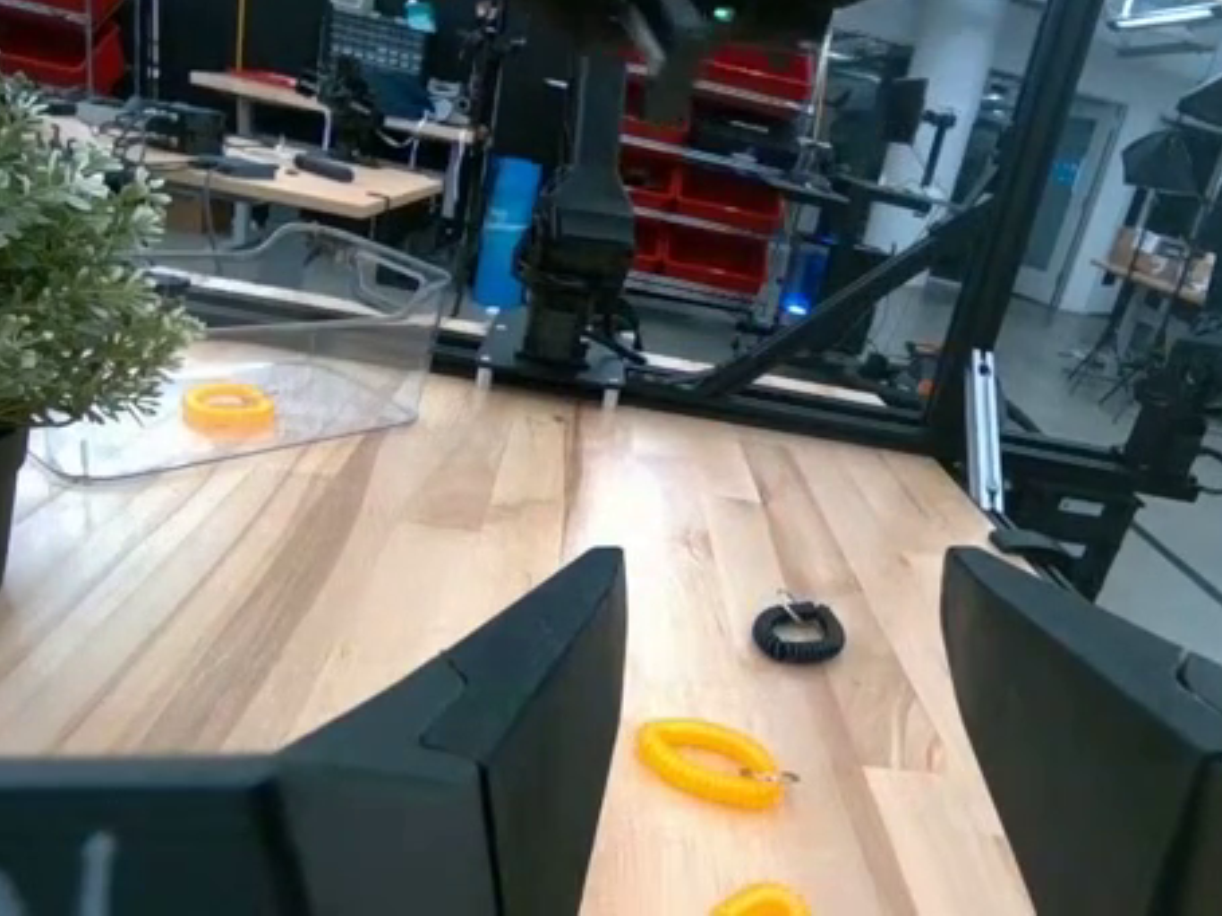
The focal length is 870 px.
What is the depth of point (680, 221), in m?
3.906
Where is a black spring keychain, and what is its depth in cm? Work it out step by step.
Pixel: (796, 611)
Edges: (759, 617), (842, 649)
Span in the image = sqrt((842 - 759)**2 + (649 - 617)**2) = 89 px
True span ~ 4.6 cm
Depth = focal length * true span / span in the image = 870 * 4.6 / 89 = 45.0 cm
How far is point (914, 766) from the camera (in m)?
0.388
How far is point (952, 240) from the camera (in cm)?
77.1
